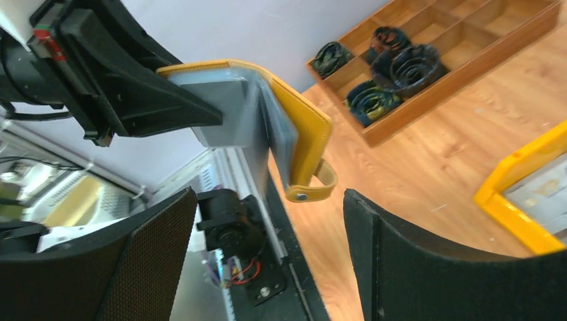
range to the yellow cover seen at (311, 122) from gripper tips - 6.9 cm
